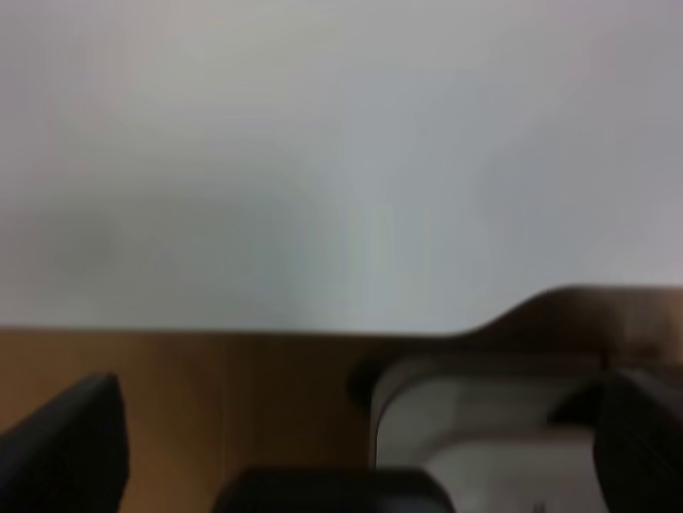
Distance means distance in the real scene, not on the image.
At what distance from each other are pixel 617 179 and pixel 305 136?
0.104 metres

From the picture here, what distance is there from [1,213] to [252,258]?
0.270 feet

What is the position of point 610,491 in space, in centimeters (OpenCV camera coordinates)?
(4.8, 4.2, 11.8)

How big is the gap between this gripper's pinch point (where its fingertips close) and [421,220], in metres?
0.104

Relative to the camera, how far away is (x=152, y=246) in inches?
8.49

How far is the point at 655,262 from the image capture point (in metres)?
0.218

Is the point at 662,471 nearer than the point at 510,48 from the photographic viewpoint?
Yes

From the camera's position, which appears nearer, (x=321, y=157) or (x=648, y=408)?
(x=648, y=408)

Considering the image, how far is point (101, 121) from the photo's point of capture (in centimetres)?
21.2

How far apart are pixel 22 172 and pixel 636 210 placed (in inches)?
7.95

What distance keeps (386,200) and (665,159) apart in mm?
93

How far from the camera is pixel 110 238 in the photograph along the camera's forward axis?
215 millimetres

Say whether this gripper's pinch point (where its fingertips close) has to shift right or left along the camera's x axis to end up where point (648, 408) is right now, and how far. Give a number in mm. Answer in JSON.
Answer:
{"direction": "right", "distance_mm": 45}

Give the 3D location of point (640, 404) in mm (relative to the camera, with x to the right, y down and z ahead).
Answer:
(48, 23, 106)

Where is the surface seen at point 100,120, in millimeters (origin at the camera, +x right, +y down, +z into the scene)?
(-80, -45, 211)

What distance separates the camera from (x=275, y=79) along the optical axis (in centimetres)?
21.0

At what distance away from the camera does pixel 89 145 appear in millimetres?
212

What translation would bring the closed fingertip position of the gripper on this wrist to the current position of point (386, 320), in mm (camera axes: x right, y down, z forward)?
(10, -10, 95)

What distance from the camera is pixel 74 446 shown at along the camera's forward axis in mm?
102

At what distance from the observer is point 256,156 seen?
0.699 ft

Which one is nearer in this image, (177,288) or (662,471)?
(662,471)

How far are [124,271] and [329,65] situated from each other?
0.096 m

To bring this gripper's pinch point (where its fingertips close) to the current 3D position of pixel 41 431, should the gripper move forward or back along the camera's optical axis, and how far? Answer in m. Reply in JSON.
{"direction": "back", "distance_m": 0.026}

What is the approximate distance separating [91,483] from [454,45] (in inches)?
6.52

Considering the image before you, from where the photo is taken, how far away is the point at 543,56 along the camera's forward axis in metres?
0.211
